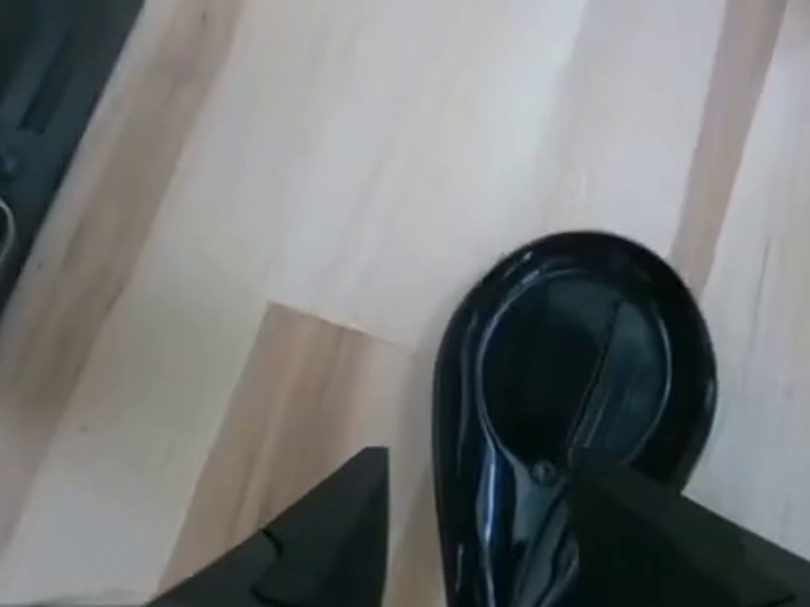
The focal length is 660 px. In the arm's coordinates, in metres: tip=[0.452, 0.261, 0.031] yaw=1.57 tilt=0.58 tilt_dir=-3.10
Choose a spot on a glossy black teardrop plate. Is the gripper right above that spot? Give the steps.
Glossy black teardrop plate: pixel (575, 370)
Going straight down, the gripper lands at: (483, 476)
Error right in the picture ≈ 0.017 m
Error up in the picture ≈ 0.020 m
Picture right, in the arm's axes = (cos(yaw), sin(yaw)) = (cos(1.57), sin(1.57)) = (0.001, 1.000)
Picture up, in the arm's axes = (-sin(yaw), cos(yaw)) = (-1.000, 0.001)
Move = error right · picture right + error up · picture up = 0.017 · (0.001, 1.000) + 0.020 · (-1.000, 0.001) = (-0.020, 0.017) m
Goal = tip + move = (0.452, 0.261) + (-0.020, 0.017) = (0.432, 0.278) m
Length of the move = √((-0.020)² + 0.017²) = 0.026 m
Lined up (within 0.02 m)? 0.026 ≥ 0.02, so no
